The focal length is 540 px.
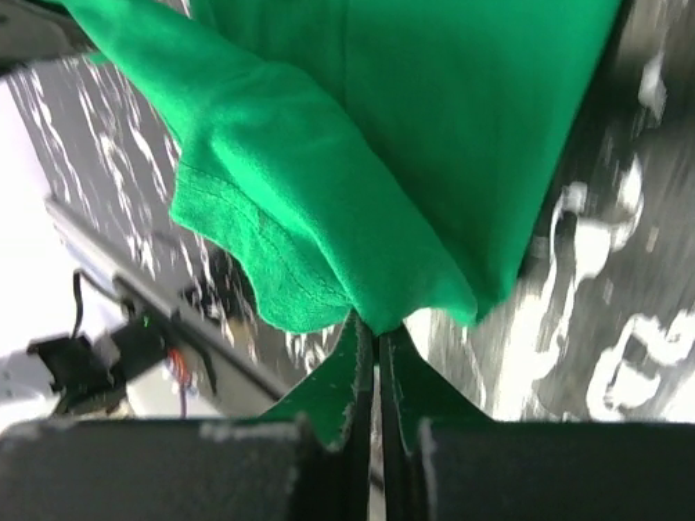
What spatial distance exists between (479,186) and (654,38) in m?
0.077

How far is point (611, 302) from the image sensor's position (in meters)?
0.197

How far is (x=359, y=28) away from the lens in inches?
8.34

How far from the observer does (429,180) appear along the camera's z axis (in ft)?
0.718

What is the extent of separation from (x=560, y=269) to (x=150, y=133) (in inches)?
13.16

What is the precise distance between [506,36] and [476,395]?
0.184 meters

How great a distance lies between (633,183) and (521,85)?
0.049 m

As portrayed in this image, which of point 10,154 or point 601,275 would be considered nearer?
point 601,275

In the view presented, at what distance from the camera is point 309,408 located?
0.083 m

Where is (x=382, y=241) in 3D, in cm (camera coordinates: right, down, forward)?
(1.0, -0.5, 14.7)

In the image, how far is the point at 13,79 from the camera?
2.036 feet

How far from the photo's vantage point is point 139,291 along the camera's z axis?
634mm

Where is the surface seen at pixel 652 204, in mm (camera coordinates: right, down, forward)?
(99, -18, 169)

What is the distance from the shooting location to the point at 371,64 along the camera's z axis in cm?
21.5

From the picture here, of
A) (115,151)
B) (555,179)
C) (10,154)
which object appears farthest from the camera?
(10,154)

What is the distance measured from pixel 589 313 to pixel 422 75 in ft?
0.368

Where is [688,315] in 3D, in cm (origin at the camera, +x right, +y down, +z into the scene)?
(11.7, 1.9, 17.7)

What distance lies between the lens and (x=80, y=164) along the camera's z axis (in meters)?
0.589

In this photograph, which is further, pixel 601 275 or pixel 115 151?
pixel 115 151

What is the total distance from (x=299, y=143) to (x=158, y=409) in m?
0.806

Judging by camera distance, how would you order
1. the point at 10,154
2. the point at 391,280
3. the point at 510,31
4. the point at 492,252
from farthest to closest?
the point at 10,154 → the point at 492,252 → the point at 510,31 → the point at 391,280

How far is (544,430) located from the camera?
0.108ft

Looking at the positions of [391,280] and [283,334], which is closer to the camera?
[391,280]
